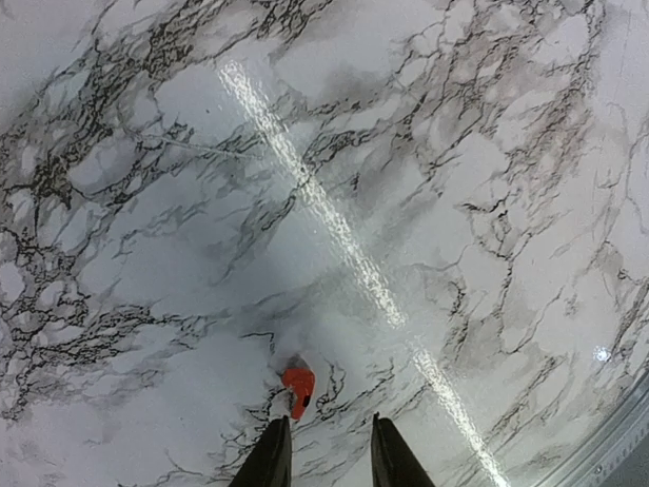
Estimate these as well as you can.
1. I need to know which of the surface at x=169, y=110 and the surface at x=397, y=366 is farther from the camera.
surface at x=397, y=366
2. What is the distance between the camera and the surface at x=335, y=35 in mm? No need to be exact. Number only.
153
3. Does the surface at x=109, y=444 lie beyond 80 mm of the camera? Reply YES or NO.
YES.
